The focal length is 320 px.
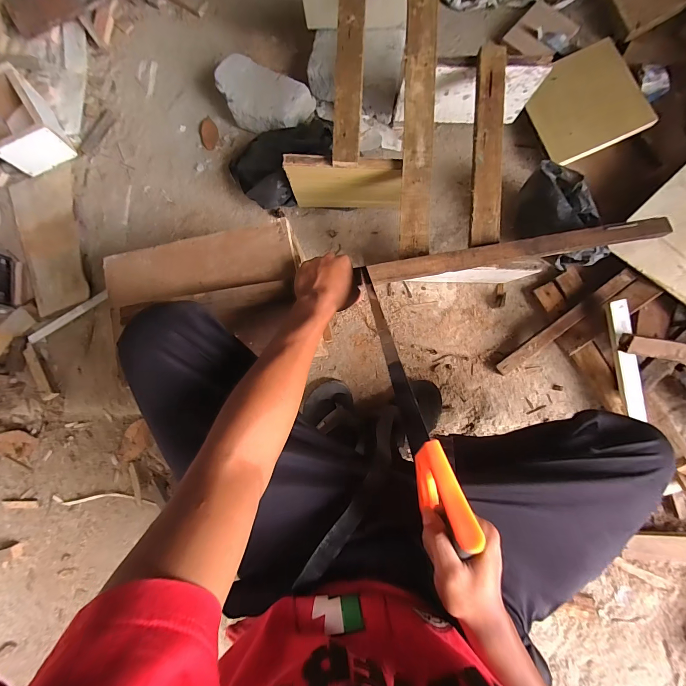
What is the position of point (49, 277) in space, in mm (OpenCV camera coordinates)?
(-708, -157, 763)

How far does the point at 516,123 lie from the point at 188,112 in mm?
774

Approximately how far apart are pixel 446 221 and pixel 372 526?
63.7 cm

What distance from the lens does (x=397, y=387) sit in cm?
66.3

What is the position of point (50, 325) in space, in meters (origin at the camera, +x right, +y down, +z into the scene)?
(-0.707, -0.042, 0.766)

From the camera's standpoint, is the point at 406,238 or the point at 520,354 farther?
the point at 520,354

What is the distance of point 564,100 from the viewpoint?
2.242 ft

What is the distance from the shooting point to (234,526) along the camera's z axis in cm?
23.4

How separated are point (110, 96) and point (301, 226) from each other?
601 mm

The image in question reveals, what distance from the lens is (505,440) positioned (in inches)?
22.48

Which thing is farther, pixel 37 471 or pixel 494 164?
pixel 37 471

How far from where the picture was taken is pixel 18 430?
0.793 m

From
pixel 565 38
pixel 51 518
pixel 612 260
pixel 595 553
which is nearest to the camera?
pixel 595 553

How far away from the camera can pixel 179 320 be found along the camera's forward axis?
36.6 centimetres

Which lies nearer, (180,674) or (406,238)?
(180,674)

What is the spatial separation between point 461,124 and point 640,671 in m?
1.251

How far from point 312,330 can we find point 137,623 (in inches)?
11.50

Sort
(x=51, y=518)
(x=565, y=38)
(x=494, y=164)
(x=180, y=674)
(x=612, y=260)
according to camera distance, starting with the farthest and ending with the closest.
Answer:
(x=51, y=518)
(x=565, y=38)
(x=612, y=260)
(x=494, y=164)
(x=180, y=674)

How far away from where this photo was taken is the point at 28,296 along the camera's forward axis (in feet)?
2.523

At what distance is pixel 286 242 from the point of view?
51.3cm

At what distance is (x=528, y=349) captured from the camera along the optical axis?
2.173 feet

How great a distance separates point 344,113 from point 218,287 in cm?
36.5

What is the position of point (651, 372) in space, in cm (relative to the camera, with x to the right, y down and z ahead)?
(60.2, 5.7, 61.8)
